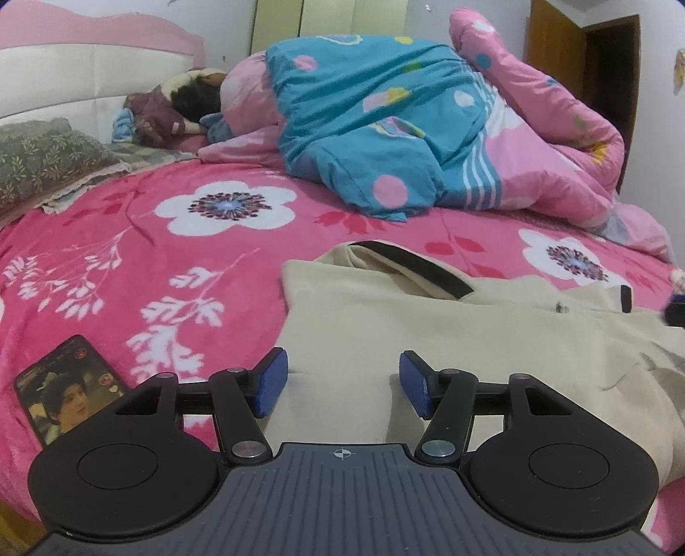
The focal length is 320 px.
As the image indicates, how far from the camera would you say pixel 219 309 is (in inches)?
9.87

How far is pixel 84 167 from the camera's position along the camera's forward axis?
0.48 m

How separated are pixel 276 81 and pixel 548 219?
2.463ft

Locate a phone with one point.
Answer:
(69,385)

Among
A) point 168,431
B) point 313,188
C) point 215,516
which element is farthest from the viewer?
point 313,188

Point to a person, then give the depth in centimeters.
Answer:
[201, 99], 86.1 centimeters

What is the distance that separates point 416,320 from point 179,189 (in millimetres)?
538

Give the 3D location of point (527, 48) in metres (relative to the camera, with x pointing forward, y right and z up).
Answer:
(1.728, 1.470, 1.874)

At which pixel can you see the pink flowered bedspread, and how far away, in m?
[150, 240], 0.358 m

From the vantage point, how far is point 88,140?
489 mm

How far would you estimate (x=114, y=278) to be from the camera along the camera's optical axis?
0.27m

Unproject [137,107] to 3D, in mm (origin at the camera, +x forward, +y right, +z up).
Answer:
(784, -683, 580)

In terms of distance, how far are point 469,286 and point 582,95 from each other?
3.11 meters

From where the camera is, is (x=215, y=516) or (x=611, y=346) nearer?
(x=215, y=516)

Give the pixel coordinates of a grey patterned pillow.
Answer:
[43, 158]

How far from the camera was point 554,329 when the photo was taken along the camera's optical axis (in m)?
0.22

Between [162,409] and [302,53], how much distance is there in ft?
2.85

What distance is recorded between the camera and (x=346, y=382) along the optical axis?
0.16 metres

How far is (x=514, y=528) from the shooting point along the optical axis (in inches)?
1.45

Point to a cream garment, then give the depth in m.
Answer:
(428, 325), 0.216 m

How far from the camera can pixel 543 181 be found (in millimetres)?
556
